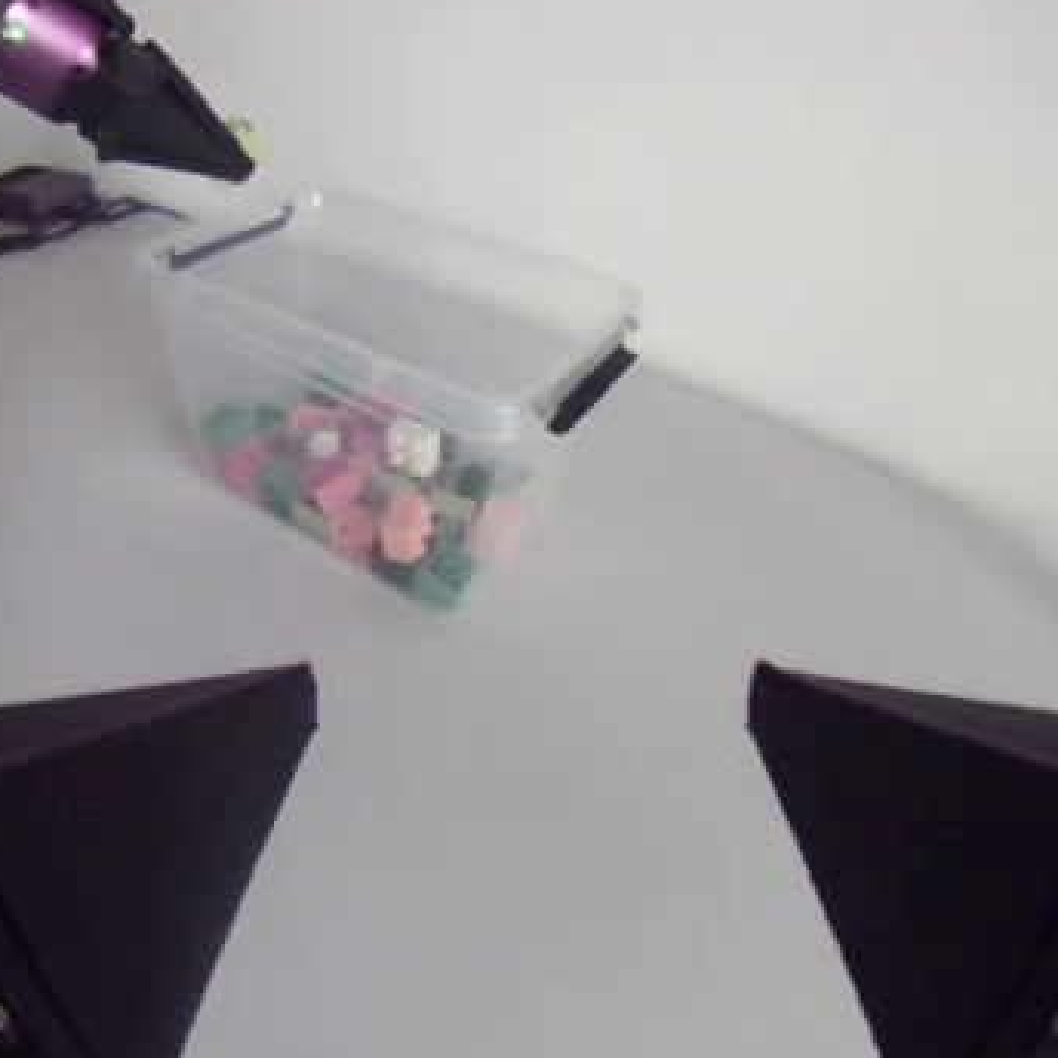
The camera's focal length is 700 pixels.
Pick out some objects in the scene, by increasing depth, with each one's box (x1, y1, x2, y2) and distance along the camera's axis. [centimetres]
clear plastic box: [132, 191, 640, 609]; 30.3 cm
pink toy block: [381, 492, 434, 563]; 38.9 cm
pink toy block: [301, 458, 363, 514]; 39.6 cm
pink toy block: [467, 495, 526, 563]; 41.2 cm
green toy block: [412, 544, 474, 612]; 41.3 cm
green toy block: [200, 403, 261, 455]; 41.8 cm
pink toy block: [329, 504, 378, 560]; 42.1 cm
green toy block: [255, 458, 304, 520]; 42.8 cm
pink toy block: [218, 440, 268, 504]; 44.5 cm

